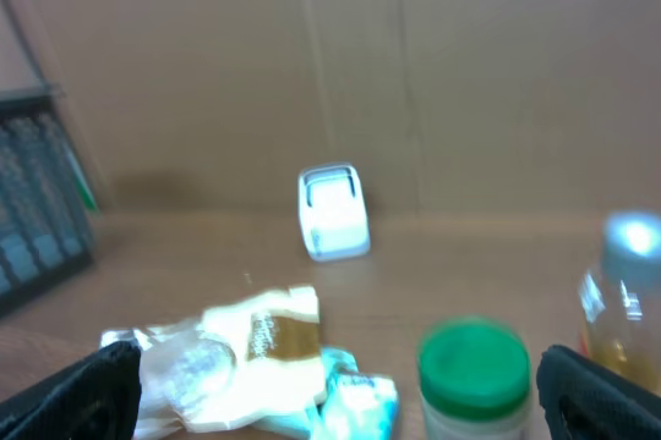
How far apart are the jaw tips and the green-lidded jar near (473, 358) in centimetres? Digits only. 16.5
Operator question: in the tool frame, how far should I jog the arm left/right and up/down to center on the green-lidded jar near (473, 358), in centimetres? right 7.3, down 10.2
